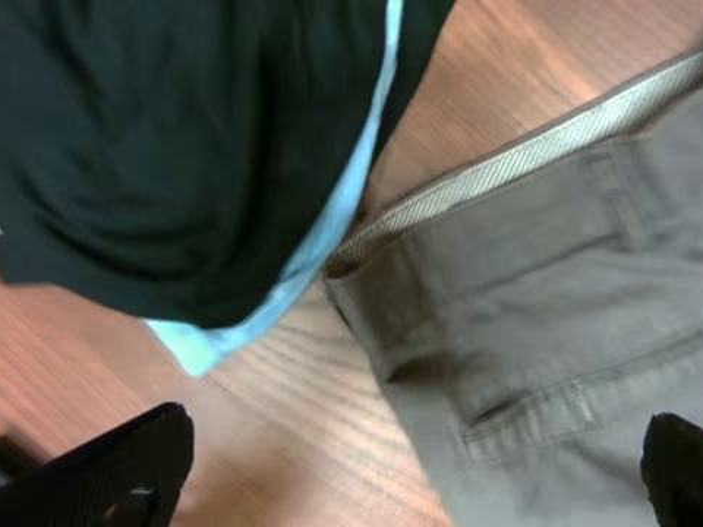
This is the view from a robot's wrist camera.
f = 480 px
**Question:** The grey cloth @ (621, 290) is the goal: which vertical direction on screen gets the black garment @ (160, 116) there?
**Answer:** Down

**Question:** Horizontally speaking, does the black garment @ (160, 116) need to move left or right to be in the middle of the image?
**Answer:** Right

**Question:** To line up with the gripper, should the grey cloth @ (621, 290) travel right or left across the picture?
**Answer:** Left

